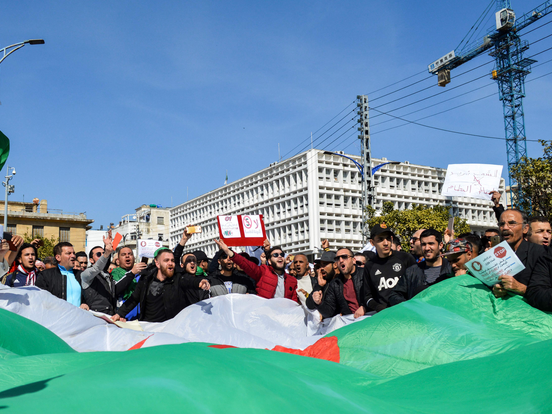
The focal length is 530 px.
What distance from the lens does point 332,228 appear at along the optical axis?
195ft

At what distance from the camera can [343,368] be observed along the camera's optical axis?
3216mm

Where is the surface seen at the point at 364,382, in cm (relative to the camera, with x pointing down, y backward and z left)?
(99, -303, -50)

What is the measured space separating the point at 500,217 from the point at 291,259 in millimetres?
13211

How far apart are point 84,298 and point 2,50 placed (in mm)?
10888

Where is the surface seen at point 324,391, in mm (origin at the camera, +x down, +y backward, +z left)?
(823, -2377, -212)

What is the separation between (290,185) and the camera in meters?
63.0

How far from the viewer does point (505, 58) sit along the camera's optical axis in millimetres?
47713

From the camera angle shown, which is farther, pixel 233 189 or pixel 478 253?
pixel 233 189

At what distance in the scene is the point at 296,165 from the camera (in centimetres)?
6217

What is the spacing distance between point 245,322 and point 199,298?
714 millimetres

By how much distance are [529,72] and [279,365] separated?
50496 millimetres

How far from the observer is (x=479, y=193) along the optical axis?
38.8ft

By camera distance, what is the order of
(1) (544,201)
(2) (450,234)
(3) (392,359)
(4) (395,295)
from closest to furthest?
1. (3) (392,359)
2. (4) (395,295)
3. (2) (450,234)
4. (1) (544,201)

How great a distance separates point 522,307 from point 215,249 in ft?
226

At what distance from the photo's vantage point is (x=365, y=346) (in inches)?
161

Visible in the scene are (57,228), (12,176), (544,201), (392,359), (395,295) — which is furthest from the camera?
(57,228)

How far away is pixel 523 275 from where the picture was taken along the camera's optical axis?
170 inches

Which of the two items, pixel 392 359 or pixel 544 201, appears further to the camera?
pixel 544 201

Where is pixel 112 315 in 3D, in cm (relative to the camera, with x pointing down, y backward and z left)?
(135, -649, 204)

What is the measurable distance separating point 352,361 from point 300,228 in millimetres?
56523

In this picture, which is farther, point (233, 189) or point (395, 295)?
point (233, 189)

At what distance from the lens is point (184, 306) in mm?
6440
